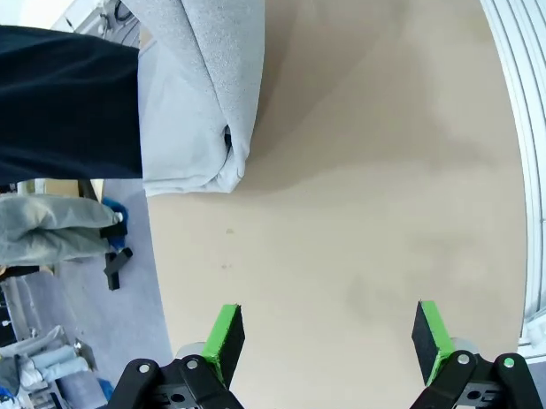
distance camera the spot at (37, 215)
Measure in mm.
Its depth is about 1530 mm.
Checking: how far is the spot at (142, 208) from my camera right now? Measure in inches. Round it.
Maybe 74 in.
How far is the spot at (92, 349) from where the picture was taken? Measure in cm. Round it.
It's about 244 cm away.
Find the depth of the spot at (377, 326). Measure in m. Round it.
The depth is 0.37 m.
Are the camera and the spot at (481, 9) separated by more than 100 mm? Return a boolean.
True
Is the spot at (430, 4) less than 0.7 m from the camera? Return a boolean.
True
